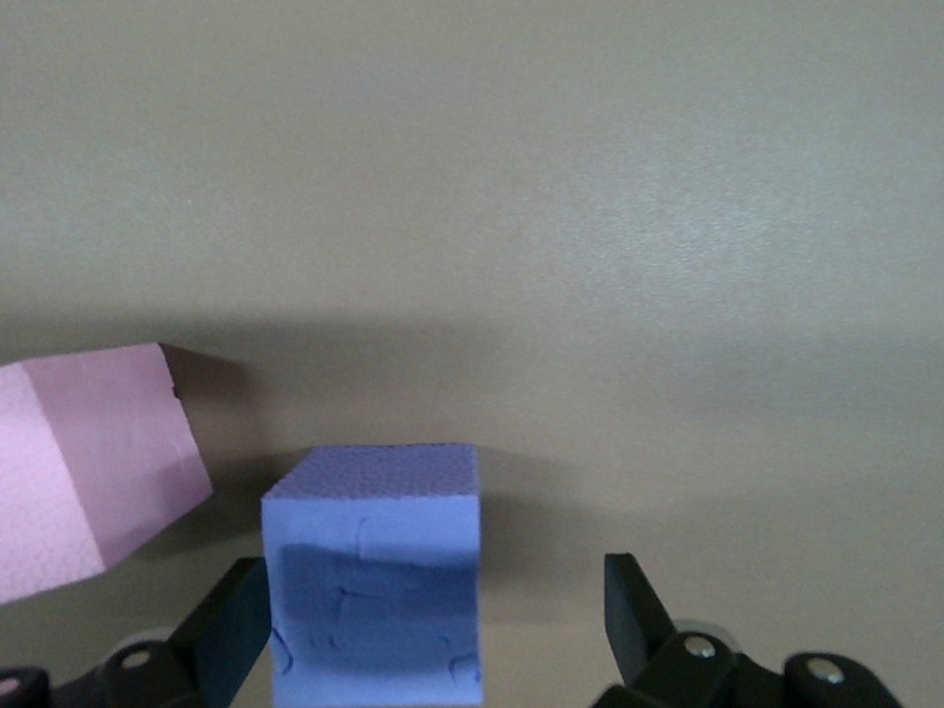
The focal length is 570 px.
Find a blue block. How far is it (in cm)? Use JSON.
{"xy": [369, 527], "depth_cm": 15.4}
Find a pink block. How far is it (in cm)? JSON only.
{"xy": [103, 468], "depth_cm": 16.3}
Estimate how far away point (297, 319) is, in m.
0.21
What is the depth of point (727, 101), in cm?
20.1
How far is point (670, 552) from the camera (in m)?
0.22
